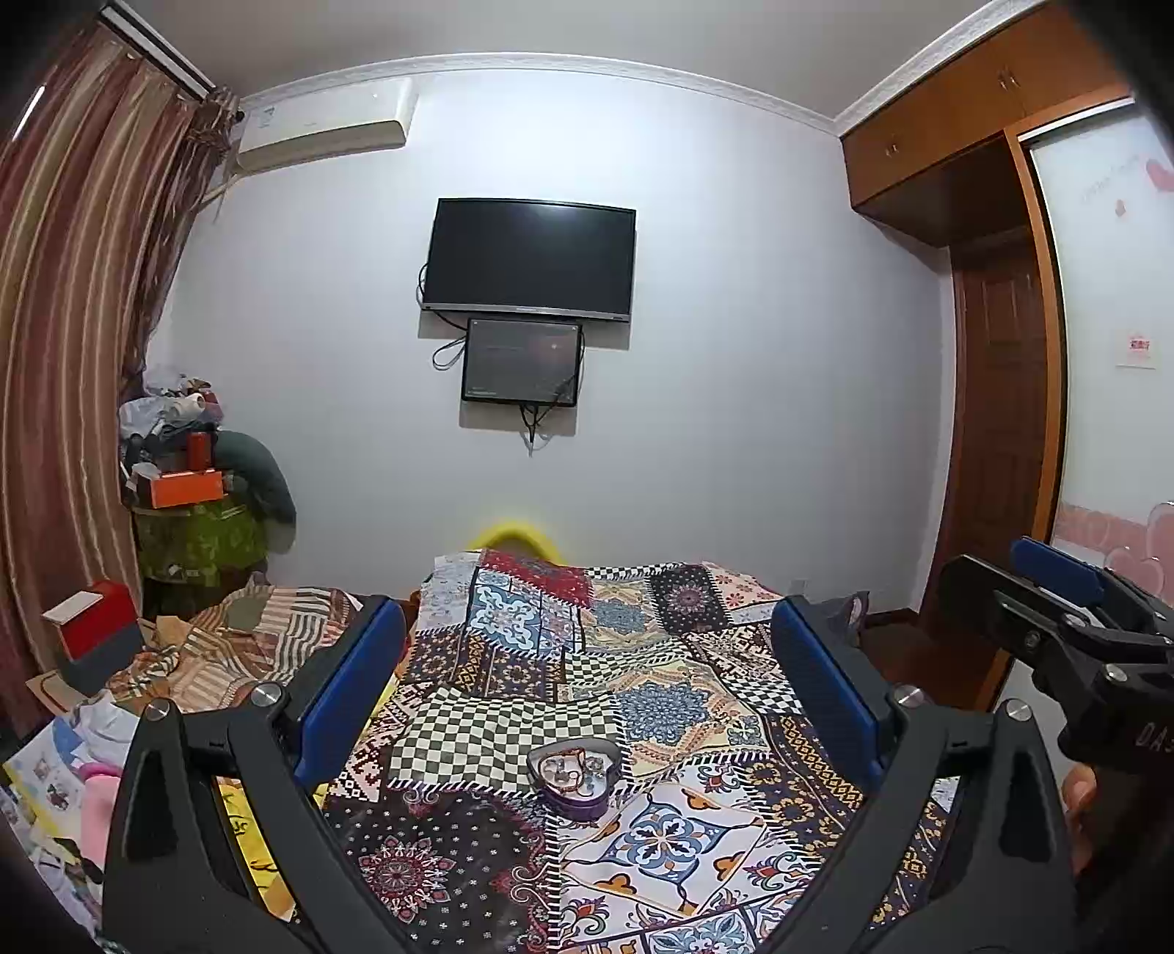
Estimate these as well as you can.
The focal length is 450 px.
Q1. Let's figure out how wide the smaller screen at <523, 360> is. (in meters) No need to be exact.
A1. The smaller screen at <523, 360>: about 0.39 m.

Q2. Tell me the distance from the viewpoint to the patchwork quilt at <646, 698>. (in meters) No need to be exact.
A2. About 0.54 m from the camera.

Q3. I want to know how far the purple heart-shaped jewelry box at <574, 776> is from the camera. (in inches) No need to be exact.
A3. Its depth is about 15 in.

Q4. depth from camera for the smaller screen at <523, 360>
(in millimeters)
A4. 1471 mm.

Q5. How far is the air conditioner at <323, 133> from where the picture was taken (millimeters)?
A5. I'd say 1178 mm.

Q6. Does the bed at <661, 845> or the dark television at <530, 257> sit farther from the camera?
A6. I'd go with the dark television.

